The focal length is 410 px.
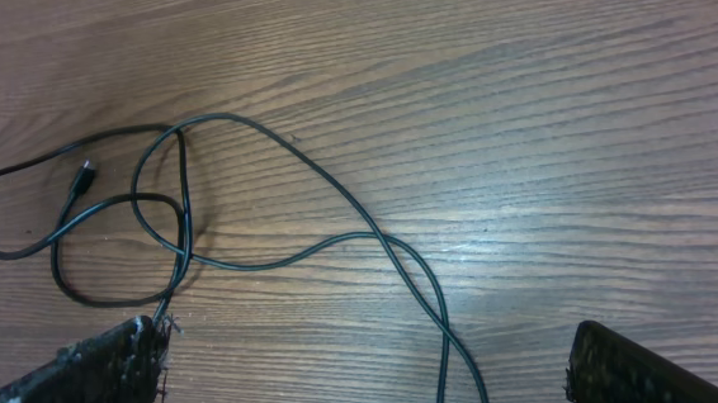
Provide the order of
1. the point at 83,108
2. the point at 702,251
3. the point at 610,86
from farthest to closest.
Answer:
the point at 83,108 → the point at 610,86 → the point at 702,251

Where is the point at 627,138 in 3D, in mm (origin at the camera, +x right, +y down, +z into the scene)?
(171, -40, 254)

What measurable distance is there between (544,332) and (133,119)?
0.366 meters

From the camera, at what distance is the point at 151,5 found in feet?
1.281

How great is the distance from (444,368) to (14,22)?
0.540 m

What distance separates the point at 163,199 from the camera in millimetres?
339

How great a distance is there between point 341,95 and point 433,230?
0.125 metres

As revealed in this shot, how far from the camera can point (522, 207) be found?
10.36 inches

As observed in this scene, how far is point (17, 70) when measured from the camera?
42.1cm

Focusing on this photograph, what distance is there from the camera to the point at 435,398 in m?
0.255

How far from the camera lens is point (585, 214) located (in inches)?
9.92

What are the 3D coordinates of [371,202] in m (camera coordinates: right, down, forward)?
(0.009, 0.000, 0.292)

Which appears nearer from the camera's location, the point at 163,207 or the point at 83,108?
the point at 163,207

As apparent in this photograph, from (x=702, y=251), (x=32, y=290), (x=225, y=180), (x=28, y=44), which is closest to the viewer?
(x=702, y=251)

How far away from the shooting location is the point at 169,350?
311mm

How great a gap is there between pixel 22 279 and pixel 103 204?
9.9cm

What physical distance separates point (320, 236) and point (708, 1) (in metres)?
0.303

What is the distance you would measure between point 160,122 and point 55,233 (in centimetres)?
12.8

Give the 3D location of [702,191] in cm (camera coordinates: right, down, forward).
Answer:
(20.5, -0.6, 23.7)

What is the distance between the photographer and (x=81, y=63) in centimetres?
39.8

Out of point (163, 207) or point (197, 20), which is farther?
point (197, 20)

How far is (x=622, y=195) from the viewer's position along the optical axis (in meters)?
0.248

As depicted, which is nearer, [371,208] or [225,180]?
[371,208]
